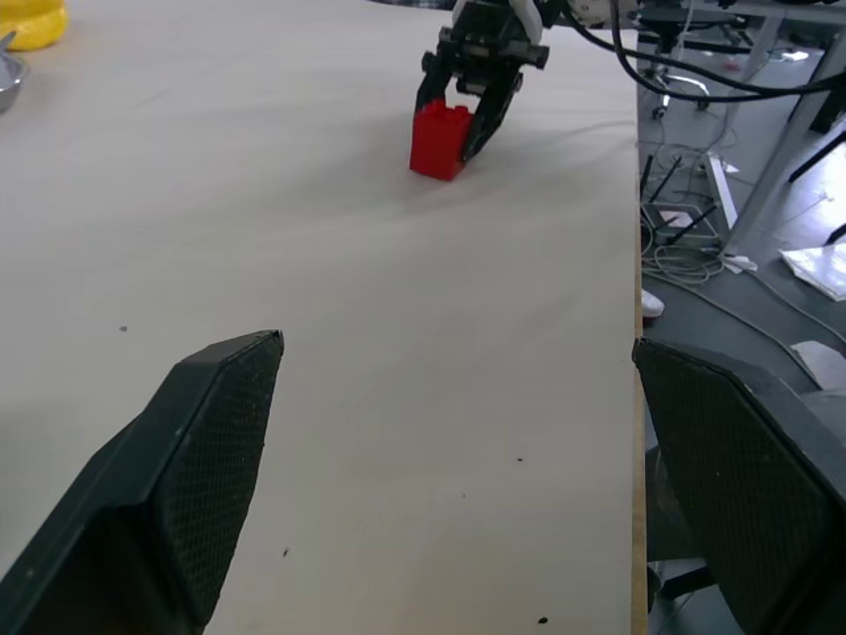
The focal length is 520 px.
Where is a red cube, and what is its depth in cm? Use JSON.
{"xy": [439, 136], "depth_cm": 33.6}
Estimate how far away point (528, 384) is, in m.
0.213
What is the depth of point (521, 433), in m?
0.194
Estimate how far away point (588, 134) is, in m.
0.411
